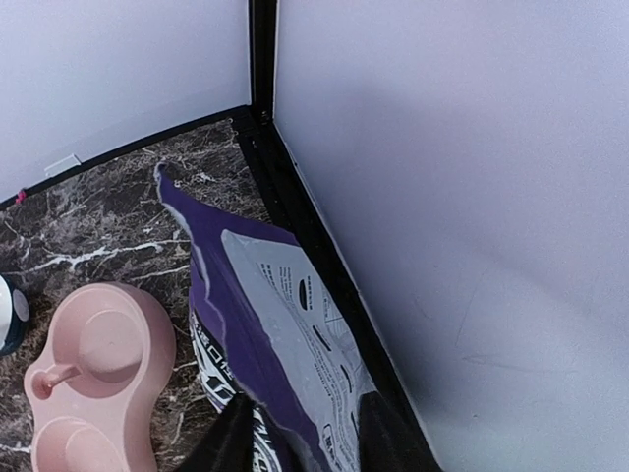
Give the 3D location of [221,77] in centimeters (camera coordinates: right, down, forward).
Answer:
(-12.8, -24.3, 46.4)

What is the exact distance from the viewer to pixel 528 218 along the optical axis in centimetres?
16.0

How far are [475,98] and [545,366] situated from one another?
0.173m

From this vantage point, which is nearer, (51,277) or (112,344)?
(112,344)

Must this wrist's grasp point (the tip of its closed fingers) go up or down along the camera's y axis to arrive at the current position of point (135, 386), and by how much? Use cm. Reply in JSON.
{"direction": "down", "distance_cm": 10.3}

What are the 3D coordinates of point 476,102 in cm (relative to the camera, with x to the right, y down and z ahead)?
(9.8, -7.7, 16.7)

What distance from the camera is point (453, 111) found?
0.187 metres

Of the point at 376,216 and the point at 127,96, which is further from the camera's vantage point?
the point at 127,96

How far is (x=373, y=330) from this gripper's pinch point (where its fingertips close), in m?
0.366

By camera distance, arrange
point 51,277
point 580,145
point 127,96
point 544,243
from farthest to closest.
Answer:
point 127,96
point 51,277
point 544,243
point 580,145

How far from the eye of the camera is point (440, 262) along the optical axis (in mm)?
259

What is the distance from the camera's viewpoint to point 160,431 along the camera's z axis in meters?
0.321

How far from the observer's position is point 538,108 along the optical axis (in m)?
0.129

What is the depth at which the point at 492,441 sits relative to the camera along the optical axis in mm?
241

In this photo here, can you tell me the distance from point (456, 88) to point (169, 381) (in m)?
0.396

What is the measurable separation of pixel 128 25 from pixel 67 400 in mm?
442

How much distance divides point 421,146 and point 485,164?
63mm

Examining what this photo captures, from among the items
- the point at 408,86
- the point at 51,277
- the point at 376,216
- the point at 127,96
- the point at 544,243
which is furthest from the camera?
the point at 127,96

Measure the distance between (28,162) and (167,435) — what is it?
17.76 inches

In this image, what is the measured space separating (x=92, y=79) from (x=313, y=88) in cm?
29.5

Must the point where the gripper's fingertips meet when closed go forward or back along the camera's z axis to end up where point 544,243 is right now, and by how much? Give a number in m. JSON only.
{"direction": "forward", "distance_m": 0.059}

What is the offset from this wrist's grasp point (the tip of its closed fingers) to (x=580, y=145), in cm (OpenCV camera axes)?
(12.5, -9.4, 2.0)

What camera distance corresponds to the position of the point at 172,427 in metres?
0.325

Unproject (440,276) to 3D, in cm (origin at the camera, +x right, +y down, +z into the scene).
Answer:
(11.2, 3.3, 26.3)

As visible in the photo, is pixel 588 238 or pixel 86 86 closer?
pixel 588 238

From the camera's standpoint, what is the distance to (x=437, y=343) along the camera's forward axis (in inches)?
11.79

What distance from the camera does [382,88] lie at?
0.817 ft
